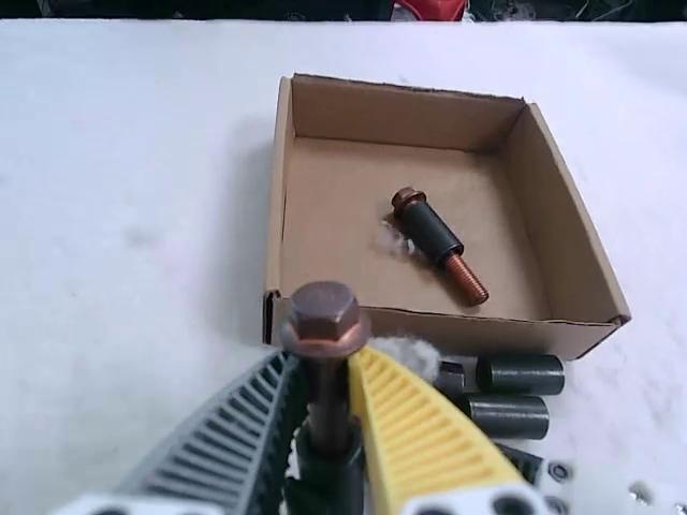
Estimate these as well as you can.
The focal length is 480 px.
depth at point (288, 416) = 10.3 centimeters.
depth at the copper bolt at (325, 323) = 11.4 centimeters.
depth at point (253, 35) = 38.8 centimeters.
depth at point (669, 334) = 25.2 centimeters.
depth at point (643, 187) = 32.2 centimeters.
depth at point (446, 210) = 29.4 centimeters.
